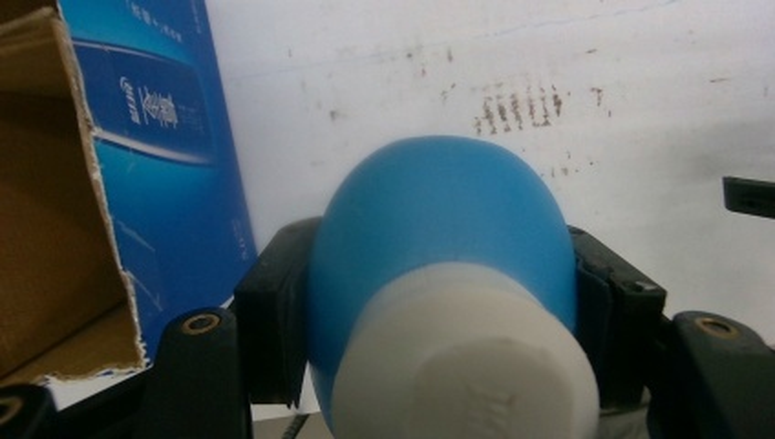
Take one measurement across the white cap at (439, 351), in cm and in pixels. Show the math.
Real size ≈ 3.3 cm
Endpoints: (348, 351), (580, 351)
Size in the image = 580 - 348 = 232 px
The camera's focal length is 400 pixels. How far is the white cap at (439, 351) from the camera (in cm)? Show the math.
Distance from the camera = focal length × real size / size in the image = 400 × 3.3 / 232 = 5.7 cm
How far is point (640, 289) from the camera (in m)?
0.074
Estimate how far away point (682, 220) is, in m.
0.336
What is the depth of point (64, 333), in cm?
24.3
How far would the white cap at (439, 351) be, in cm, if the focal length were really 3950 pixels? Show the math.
Distance from the camera = focal length × real size / size in the image = 3950 × 3.3 / 232 = 56.2 cm
